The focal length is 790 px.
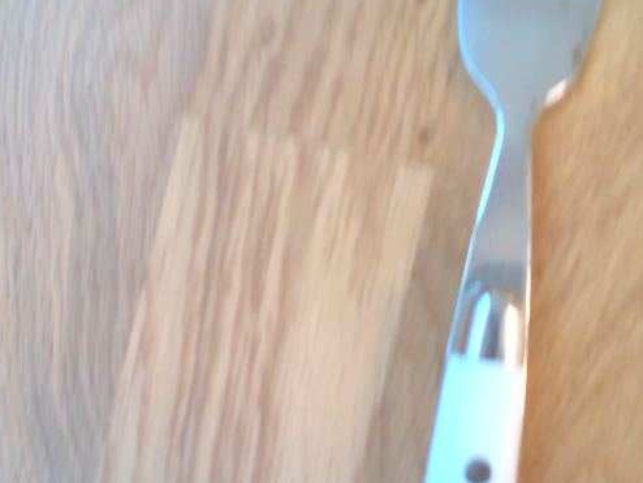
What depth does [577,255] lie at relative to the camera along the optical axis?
0.500 ft

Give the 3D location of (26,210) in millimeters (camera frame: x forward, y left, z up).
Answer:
(158, 59, 6)

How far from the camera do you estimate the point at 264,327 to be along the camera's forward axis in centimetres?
15.4

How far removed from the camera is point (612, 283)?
0.152 metres

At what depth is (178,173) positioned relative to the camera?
156mm

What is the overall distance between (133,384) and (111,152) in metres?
0.046

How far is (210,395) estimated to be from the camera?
0.506 feet

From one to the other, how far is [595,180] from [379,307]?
4.8 cm

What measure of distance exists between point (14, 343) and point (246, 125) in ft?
0.207

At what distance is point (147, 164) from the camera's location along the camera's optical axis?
157mm

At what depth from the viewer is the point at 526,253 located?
149mm

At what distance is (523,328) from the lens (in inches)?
5.84

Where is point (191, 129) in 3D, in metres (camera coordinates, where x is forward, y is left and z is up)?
(0.157, 0.026, 0.022)

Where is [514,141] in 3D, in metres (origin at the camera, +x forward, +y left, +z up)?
(0.151, -0.037, 0.019)

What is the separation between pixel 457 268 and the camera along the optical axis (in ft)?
0.504

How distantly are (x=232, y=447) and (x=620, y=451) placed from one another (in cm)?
7.3

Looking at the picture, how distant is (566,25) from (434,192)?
40mm

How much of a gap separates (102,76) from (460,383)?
0.092 metres
